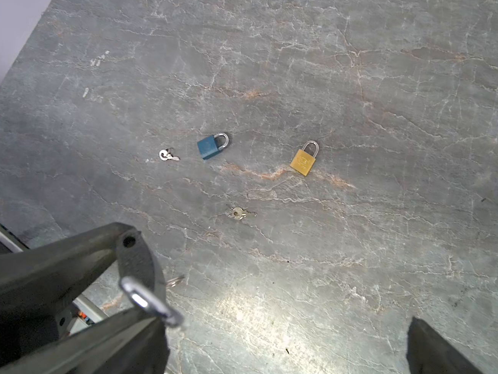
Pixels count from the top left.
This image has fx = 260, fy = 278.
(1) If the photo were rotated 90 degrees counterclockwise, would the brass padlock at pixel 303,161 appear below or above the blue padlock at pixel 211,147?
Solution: above
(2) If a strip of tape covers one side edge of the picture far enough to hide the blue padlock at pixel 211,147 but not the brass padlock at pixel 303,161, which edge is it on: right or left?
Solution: left
